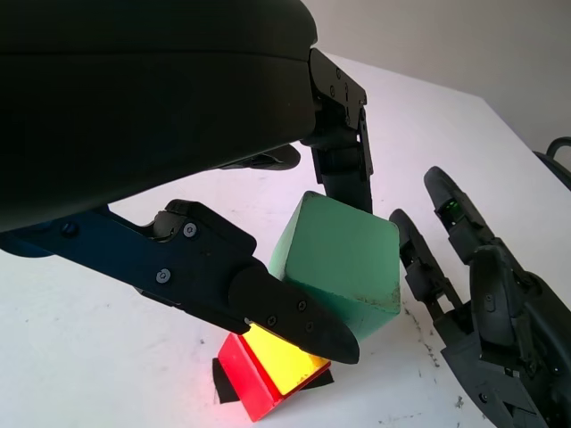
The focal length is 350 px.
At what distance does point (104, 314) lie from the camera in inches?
8.86

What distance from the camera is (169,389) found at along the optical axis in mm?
215

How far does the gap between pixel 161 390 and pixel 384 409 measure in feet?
0.517

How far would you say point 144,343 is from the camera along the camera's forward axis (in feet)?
0.734

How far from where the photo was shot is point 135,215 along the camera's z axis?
0.277m

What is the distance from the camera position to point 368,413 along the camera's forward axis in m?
0.246

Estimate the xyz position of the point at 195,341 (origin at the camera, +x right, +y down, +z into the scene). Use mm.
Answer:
(-60, 88, 235)

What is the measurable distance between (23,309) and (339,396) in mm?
213

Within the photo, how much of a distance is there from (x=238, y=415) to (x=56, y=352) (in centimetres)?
11.6

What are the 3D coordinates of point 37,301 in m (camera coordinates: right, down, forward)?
(-0.154, 0.057, 0.216)

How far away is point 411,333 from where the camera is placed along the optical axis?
29.9cm

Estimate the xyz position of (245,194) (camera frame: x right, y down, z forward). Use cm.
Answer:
(-3.6, -1.5, 32.5)

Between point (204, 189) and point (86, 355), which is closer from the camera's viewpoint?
point (86, 355)

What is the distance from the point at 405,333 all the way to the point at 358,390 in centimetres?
7.1

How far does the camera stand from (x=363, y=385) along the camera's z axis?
10.13 inches

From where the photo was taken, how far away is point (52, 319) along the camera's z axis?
8.40 inches

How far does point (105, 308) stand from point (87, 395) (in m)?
0.051

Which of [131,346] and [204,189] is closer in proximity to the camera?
[131,346]

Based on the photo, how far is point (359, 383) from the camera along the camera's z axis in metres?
0.257

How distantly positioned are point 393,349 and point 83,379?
22.2 cm
